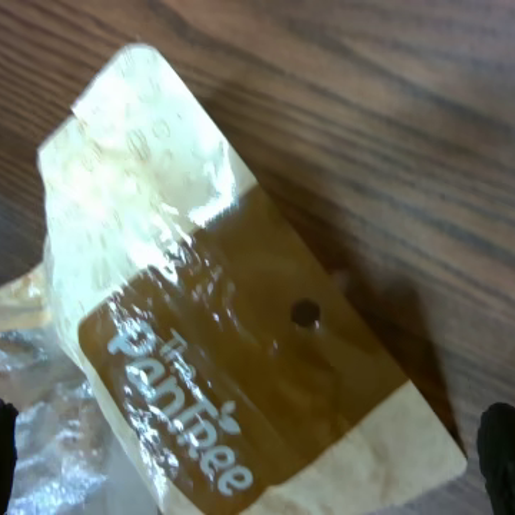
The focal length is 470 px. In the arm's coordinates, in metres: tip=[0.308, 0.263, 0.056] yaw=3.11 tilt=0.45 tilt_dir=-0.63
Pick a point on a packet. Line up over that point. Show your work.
Packet: pixel (272, 419)
Where the gripper would land: (297, 372)
Error right in the picture ~ -0.006 m
Error up in the picture ~ -0.013 m
Picture right, in the arm's axes = (cos(yaw), sin(yaw)) = (cos(3.11), sin(3.11)) = (-1.000, 0.032)
Picture up, in the arm's axes = (-sin(yaw), cos(yaw)) = (-0.032, -1.000)
Move = error right * picture right + error up * picture up = -0.006 * (-1.000, 0.032) + (-0.013) * (-0.032, -1.000) = (0.006, 0.013) m
New position = tip + move = (0.308, 0.263) + (0.006, 0.013) = (0.314, 0.276) m
Length of the move = sqrt(0.006**2 + 0.013**2) = 0.014 m
Lined up before the move (within 0.02 m)? 0.014 < 0.02, so yes
